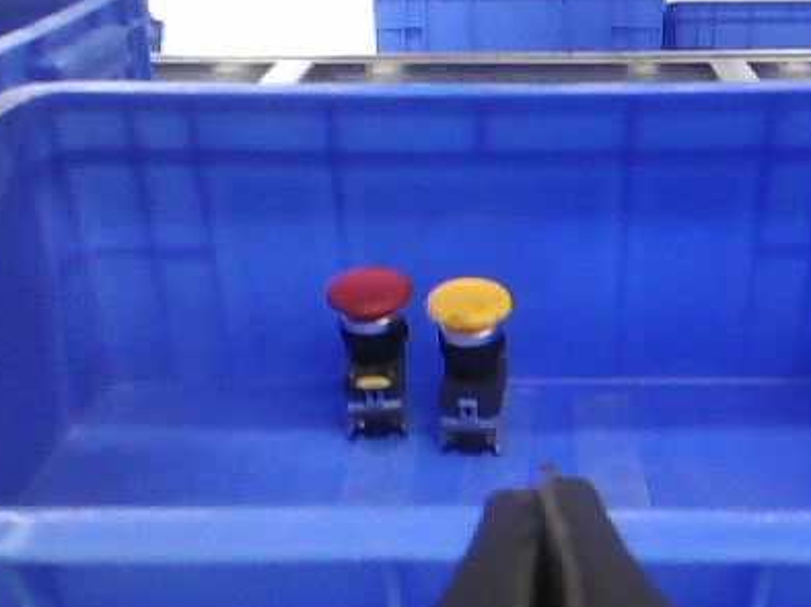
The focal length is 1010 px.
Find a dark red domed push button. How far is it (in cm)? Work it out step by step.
Position in the image: (367, 295)
Opposite edges: (326, 294), (412, 294)
Size in the image = 412 - 326 = 86 px
Actual size ~ 3.7 cm
Depth = focal length * actual size / size in the image = 1010 * 3.7 / 86 = 43.5 cm
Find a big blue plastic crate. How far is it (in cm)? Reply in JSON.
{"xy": [365, 538], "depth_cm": 17.9}
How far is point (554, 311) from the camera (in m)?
0.48
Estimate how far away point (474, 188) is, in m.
0.46
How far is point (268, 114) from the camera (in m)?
0.44
